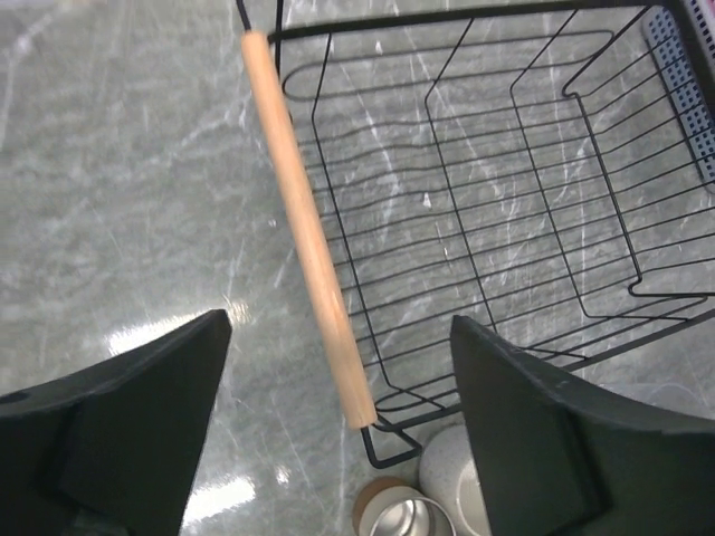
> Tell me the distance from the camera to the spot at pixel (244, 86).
The depth is 47.4 centimetres.
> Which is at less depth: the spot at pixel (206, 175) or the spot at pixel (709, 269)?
The spot at pixel (206, 175) is the nearer one.
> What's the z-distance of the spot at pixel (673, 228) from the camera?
Roughly 58.5 centimetres from the viewpoint.
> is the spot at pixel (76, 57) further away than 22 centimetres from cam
yep
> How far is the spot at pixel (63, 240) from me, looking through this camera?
Somewhere near 40.6 centimetres.
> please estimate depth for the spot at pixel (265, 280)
The depth is 44.5 centimetres.
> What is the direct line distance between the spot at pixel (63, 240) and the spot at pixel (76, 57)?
Around 19.0 centimetres, point to point.
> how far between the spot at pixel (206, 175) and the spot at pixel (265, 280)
Roughly 12.4 centimetres.
